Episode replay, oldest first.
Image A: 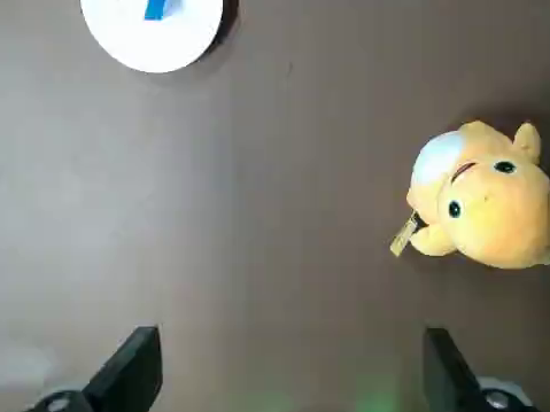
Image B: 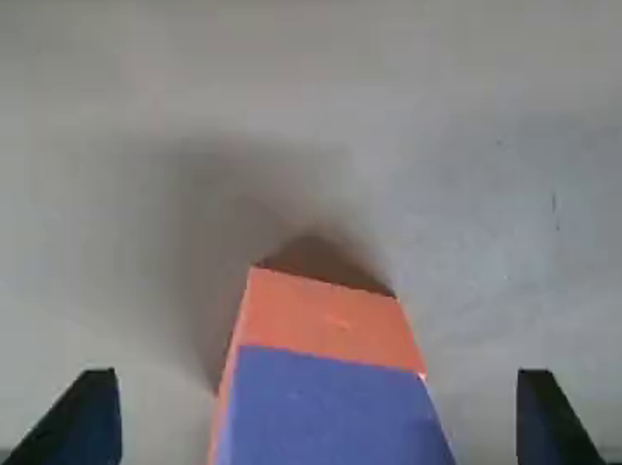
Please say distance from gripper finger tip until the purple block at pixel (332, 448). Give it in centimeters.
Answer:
2.0cm
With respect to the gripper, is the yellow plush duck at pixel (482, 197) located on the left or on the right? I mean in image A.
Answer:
right
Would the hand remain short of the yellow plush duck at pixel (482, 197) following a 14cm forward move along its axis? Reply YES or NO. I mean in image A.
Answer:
YES
